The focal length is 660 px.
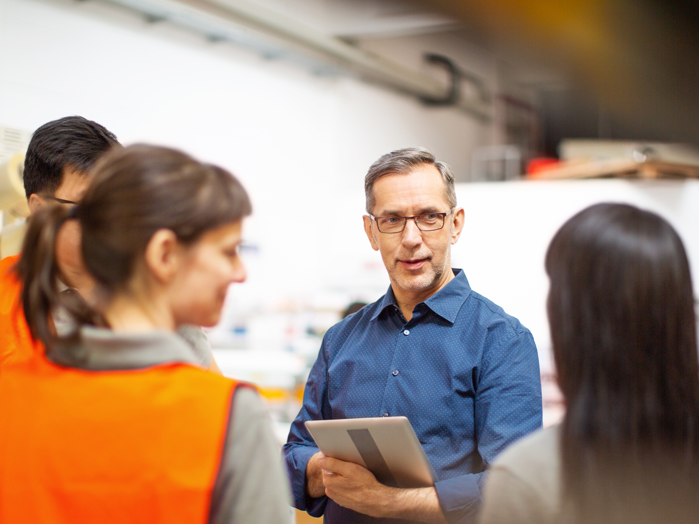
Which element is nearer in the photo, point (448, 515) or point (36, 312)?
point (36, 312)

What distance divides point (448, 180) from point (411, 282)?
11.0 inches

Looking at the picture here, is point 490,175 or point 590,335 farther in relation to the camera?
point 490,175

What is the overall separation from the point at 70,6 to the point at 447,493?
438cm

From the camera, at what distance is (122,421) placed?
2.20 feet

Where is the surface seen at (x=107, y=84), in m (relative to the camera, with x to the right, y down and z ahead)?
(-1.73, -1.27, 4.75)

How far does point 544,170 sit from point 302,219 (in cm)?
259

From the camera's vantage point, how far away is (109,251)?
2.42 ft

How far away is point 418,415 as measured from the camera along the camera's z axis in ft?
4.78

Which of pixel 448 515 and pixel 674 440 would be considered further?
pixel 448 515

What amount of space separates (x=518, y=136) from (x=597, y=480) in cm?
32

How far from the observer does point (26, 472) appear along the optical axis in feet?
2.36

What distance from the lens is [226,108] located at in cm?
563

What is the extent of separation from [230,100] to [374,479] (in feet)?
15.7

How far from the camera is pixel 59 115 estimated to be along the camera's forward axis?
4389mm

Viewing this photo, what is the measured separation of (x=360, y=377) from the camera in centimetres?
155

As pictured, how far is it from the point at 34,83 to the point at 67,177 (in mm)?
3481

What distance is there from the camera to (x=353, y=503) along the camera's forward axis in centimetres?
136

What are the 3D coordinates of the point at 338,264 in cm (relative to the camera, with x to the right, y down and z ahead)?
(-10, 2, 609)

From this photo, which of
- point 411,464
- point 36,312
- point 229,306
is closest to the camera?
point 36,312

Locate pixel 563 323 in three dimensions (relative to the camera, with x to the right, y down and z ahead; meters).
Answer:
(0.24, 0.07, 0.74)

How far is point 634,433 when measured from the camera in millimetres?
597

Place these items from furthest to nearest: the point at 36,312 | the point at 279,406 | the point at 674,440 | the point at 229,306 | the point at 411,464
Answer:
the point at 229,306 > the point at 279,406 > the point at 411,464 > the point at 36,312 > the point at 674,440
